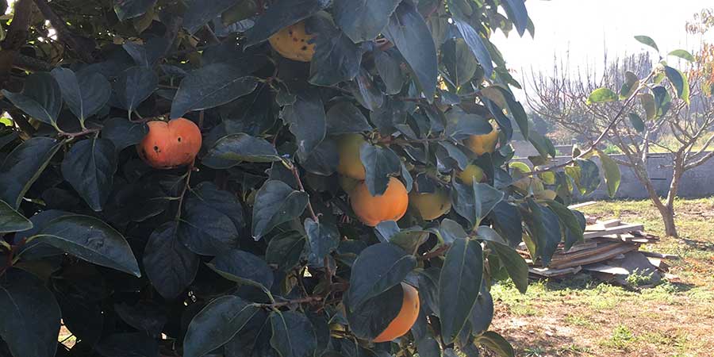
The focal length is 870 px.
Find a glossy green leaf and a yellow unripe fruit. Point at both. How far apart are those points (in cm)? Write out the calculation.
Glossy green leaf: at (90, 242), depth ~ 96.4 cm
Yellow unripe fruit: at (293, 43), depth ~ 109.9 cm
Offset across the image ~ 32.5 cm
Depth offset = 109.9 - 96.4 = 13.5 cm
Total distance = sqrt(offset across the image**2 + depth offset**2) = sqrt(32.5**2 + 13.5**2) = 35.2 cm
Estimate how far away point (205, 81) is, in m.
1.112
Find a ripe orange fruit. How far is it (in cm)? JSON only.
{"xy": [170, 143], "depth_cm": 115.1}
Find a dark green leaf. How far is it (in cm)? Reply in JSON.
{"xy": [459, 285], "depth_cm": 97.0}
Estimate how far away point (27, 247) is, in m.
0.988
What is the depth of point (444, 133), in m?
1.311
